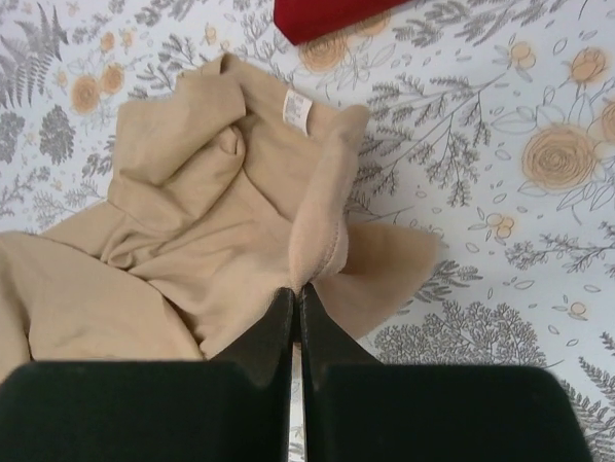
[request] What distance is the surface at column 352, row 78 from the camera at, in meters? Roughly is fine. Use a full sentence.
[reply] From the viewpoint of this photo, the surface at column 352, row 78 is 0.30 m away.
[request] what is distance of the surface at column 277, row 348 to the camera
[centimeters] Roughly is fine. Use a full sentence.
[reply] In this image, the depth of the surface at column 277, row 348 is roughly 9 cm.
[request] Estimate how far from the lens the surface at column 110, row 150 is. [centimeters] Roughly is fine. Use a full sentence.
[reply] Along the camera's viewing axis, the surface at column 110, row 150 is 40 cm out.
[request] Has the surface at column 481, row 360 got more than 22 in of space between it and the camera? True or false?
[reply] False
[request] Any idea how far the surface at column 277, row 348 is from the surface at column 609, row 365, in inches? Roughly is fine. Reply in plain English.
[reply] Straight-line distance, the surface at column 277, row 348 to the surface at column 609, row 365: 10 in.
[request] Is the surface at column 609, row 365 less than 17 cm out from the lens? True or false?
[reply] False
